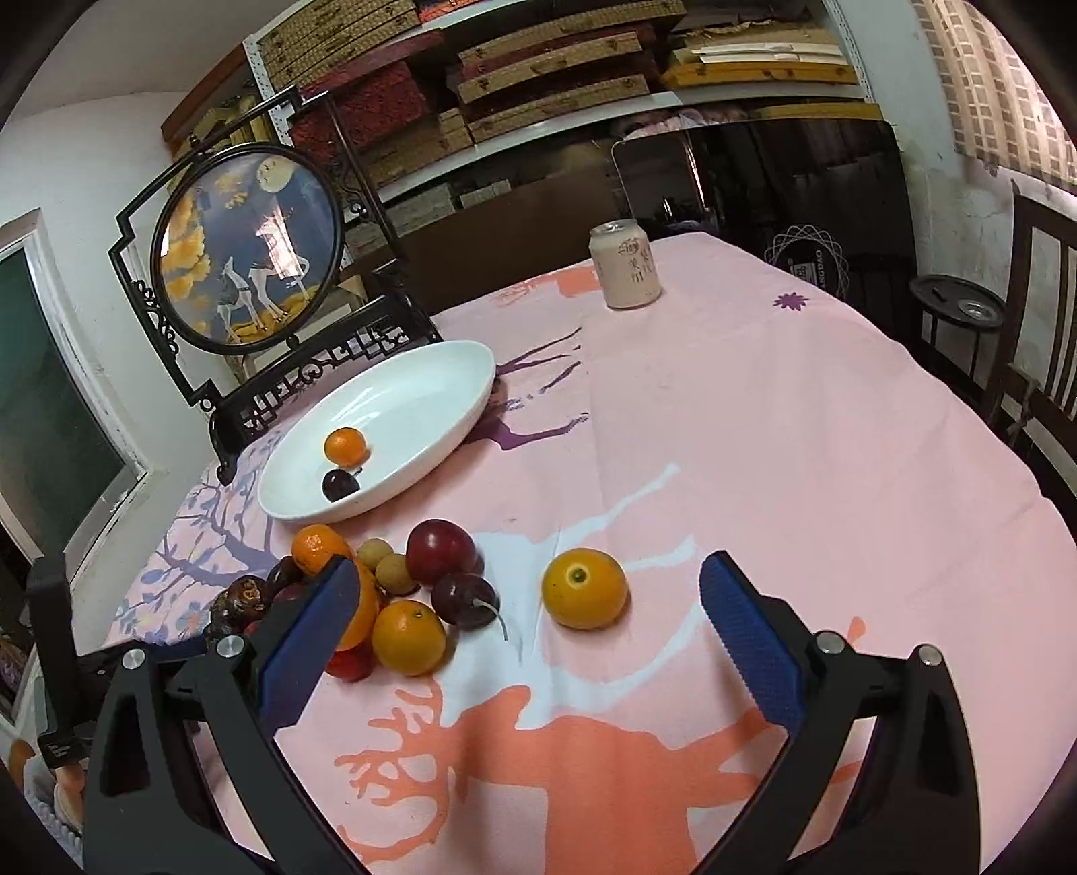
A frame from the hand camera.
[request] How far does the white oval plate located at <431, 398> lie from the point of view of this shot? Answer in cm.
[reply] 40.7
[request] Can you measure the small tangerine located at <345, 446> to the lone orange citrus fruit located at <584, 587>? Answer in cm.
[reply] 26.4
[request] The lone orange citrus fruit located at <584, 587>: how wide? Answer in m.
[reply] 0.036
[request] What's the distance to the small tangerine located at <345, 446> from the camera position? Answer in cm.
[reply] 33.6
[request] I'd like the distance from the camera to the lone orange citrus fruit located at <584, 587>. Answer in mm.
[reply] 152
